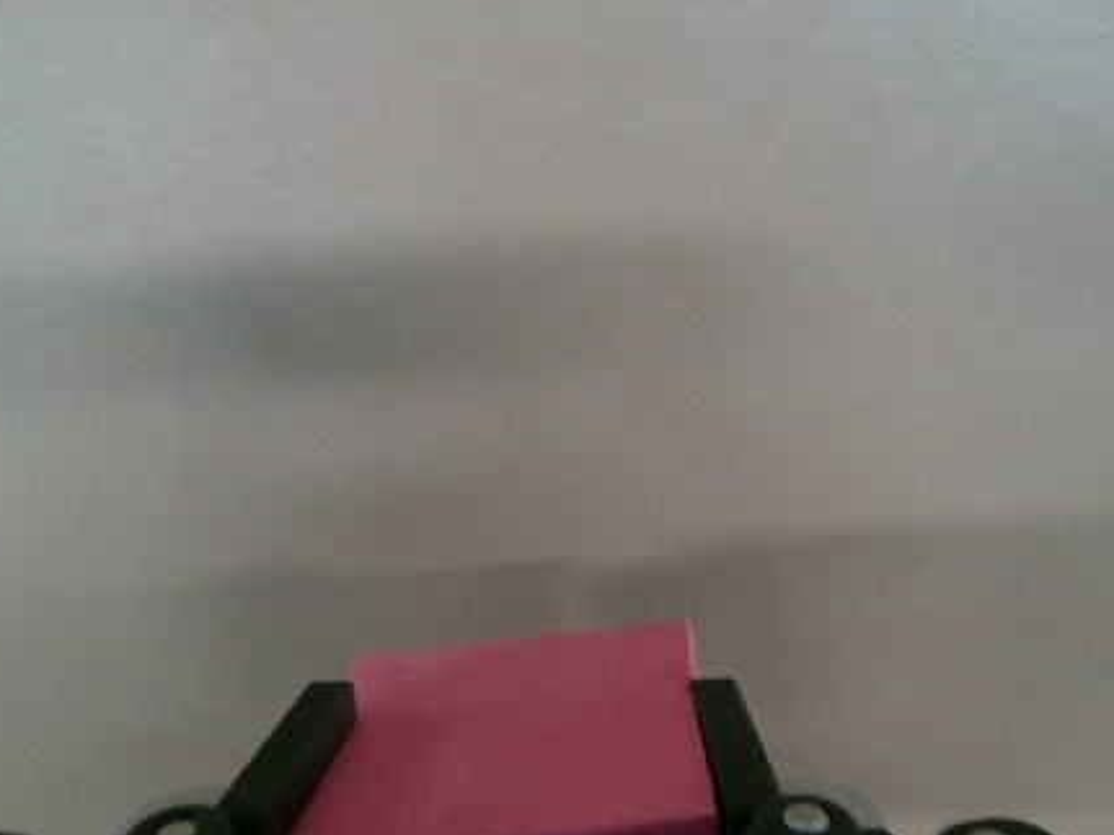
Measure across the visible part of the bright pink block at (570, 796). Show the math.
Real size ≈ 5.1 cm
Endpoints: (316, 796), (712, 796)
Apparent size = 712 - 316 = 396 px
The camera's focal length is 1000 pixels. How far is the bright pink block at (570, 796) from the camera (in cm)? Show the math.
Distance from the camera = focal length * real size / apparent size = 1000 * 5.1 / 396 = 12.9 cm
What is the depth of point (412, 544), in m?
0.235
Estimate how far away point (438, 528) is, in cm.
23.3
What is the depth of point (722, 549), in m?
0.226
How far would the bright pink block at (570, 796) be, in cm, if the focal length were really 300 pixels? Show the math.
Distance from the camera = focal length * real size / apparent size = 300 * 5.1 / 396 = 3.9 cm
